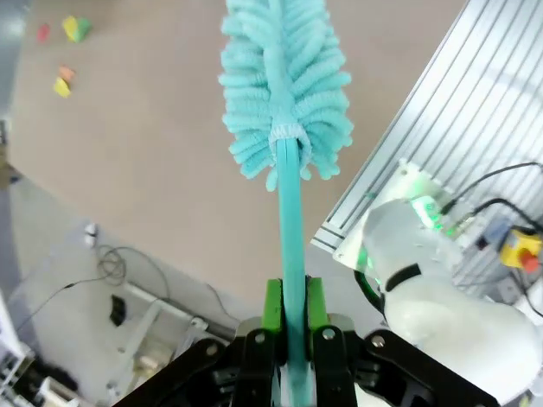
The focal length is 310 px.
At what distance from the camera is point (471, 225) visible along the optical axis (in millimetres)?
531

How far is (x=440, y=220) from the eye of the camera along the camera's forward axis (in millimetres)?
488

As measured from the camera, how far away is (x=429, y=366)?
0.260ft

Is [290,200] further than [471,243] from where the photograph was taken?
No

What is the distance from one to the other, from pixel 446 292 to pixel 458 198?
0.802ft

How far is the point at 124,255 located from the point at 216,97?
1682 mm

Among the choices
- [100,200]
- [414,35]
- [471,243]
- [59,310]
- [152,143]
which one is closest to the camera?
[414,35]

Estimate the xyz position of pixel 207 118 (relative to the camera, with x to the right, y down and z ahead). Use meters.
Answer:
(-0.084, -0.110, 0.392)

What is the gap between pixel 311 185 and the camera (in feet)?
1.36

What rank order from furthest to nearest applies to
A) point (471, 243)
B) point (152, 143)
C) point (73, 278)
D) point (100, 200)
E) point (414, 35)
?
point (73, 278) > point (471, 243) > point (100, 200) > point (152, 143) > point (414, 35)

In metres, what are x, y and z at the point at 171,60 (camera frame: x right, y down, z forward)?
(-0.129, -0.185, 0.362)

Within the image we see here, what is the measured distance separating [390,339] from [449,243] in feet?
1.51

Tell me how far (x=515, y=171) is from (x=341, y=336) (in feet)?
1.97

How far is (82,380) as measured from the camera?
2.95 m

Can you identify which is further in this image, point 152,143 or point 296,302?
point 152,143

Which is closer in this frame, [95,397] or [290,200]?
[290,200]

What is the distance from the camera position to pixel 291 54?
0.13 meters

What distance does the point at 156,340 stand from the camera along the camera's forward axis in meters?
2.07

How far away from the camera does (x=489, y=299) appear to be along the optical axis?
1.993 ft

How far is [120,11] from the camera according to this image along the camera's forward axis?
33.6 centimetres

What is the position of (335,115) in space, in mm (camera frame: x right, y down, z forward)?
(28, -39, 133)

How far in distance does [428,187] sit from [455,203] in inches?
2.28

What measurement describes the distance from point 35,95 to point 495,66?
2.611ft
